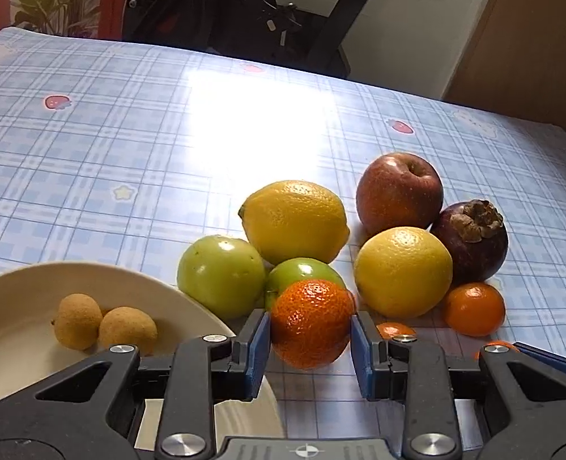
Is pixel (375, 346) less than 30 centimetres away from where the picture was taken? (yes/no)
Answer:
yes
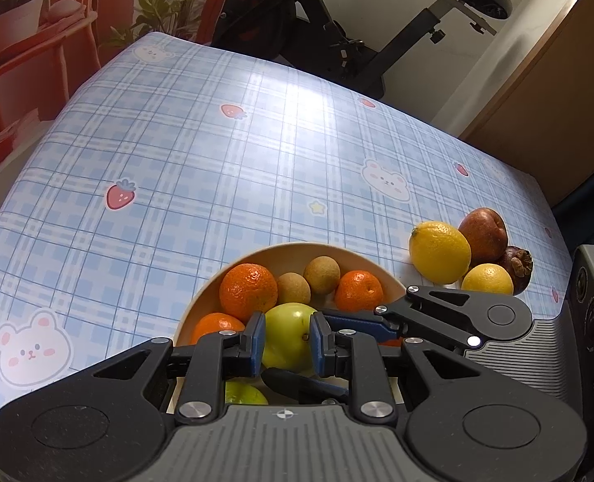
Is pixel (474, 152) less than 20 centimetres away from where the picture was taken? (yes/no)
Answer:
no
